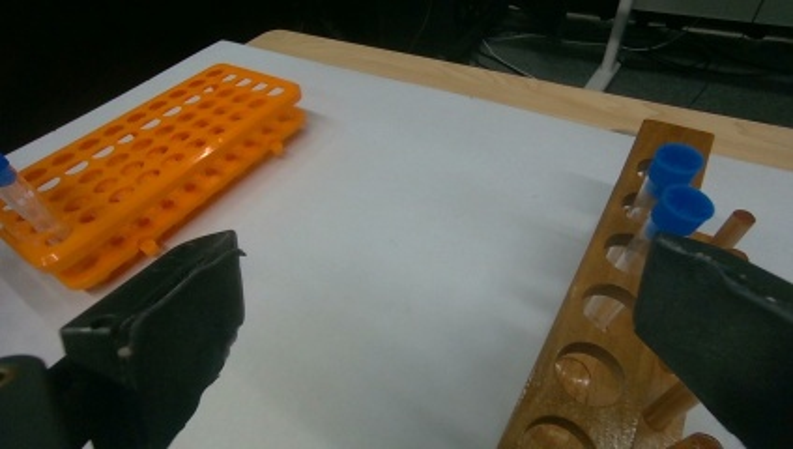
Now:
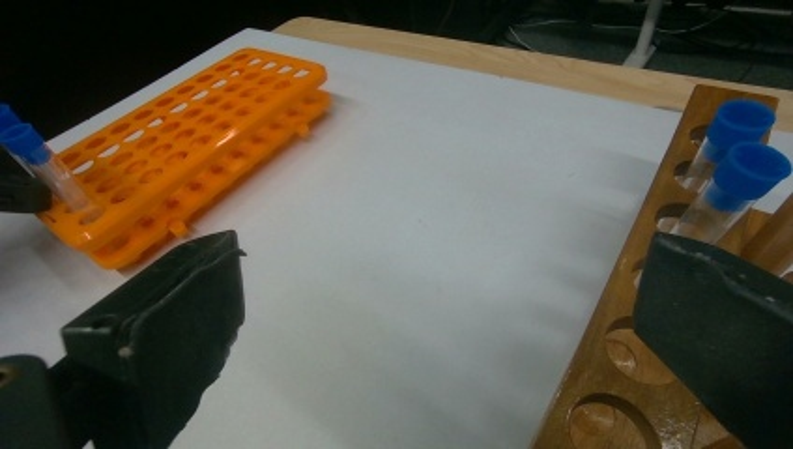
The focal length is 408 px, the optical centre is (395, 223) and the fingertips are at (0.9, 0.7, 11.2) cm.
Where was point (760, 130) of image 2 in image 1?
[691, 172]
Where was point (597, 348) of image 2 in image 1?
[548, 372]
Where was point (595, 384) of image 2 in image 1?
[545, 406]
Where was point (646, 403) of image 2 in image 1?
[589, 424]
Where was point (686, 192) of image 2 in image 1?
[631, 222]
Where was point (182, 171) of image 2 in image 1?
[155, 188]
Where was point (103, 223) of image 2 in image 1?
[72, 243]
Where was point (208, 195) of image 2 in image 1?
[180, 213]
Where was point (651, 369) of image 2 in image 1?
[605, 386]
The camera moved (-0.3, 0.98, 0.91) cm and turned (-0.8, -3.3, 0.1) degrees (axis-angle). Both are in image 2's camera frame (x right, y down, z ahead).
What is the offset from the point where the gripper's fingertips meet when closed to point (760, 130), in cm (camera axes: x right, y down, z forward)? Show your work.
In image 1: (691, 172)
Lens distortion: small
Without the rotation = (691, 172) rotated by (0.8, 3.3, -0.1) degrees = (729, 163)
Disparity in y = 163 - 130 = 33 px
Pixels from centre = 163 - 223 = -60 px
Depth = (focal length * move down - pixels from centre * move ahead) / disparity = (408 * 0.98 - (-60) * 0.91) / 33 = (399.84 - (-54.6)) / 33 = 454.44 / 33 = 13.8 cm
Right of the camera ≈ 12.5 cm
Down from the camera ≈ -3.2 cm
From the fingertips = (right, down, depth) - fingertips = (12.5, -3.2, 13.8) - (0.9, 0.7, 11.2) = (11.6, -3.9, 2.6) cm
Would closing now pinch that exact spot? no
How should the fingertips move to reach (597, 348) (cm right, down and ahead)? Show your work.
In image 1: (548, 372)
Lens distortion: small
Without the rotation = (548, 372) rotated by (0.8, 3.3, -0.1) degrees = (575, 369)
Disparity in x = 575 - 597 = -22 px
Pixels from centre = 575 - 395 = 180 px
Depth = (focal length * move right - pixels from centre * move ahead) / disparity = (408 * (-0.3) - 180 * 0.91) / (-22) = (-122.4 - 163.8) / (-22) = -286.2 / (-22) = 13.0 cm
Right of the camera = (x - centre x) * depth / focal length = (597 - 395) * 13.0 / 408 = 6.4 cm
Down from the camera = (y - centre y) * depth / focal length = (348 - 223) * 13.0 / 408 = 4.0 cm
From the fingertips = (right, down, depth) - fingertips = (6.4, 4.0, 13.0) - (0.9, 0.7, 11.2) = (5.5, 3.3, 1.8) cm
Would closing now pinch that exact spot? no
